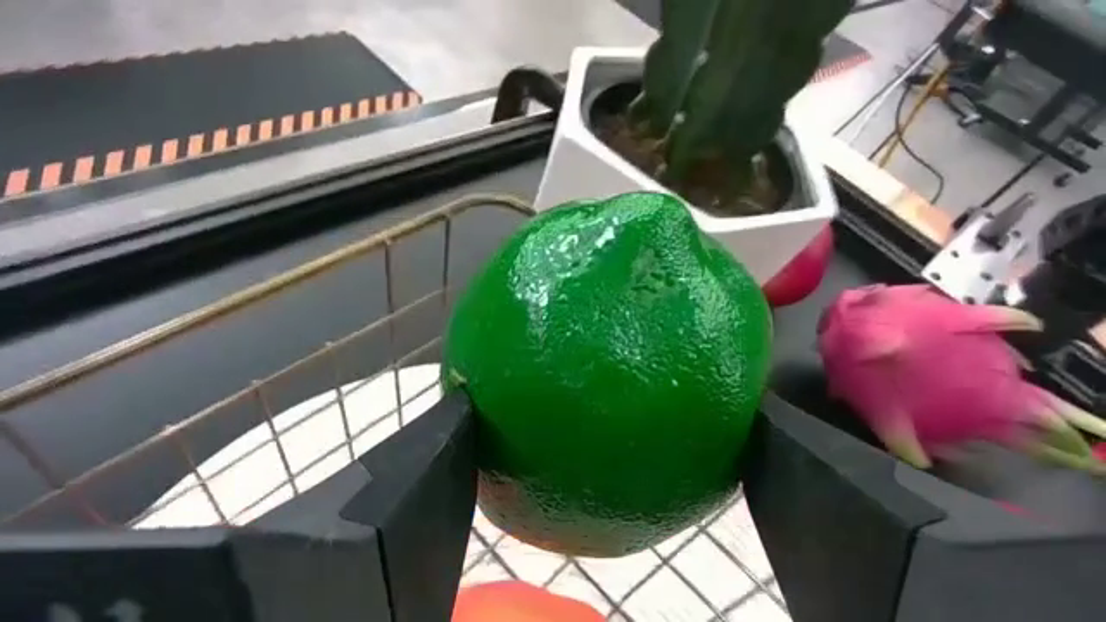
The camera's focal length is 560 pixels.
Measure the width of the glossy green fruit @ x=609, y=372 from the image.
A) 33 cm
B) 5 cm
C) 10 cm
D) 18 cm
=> B)
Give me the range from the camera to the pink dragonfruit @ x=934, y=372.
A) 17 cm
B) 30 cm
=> B)
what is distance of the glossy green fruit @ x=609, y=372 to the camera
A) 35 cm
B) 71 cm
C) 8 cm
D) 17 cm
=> C)
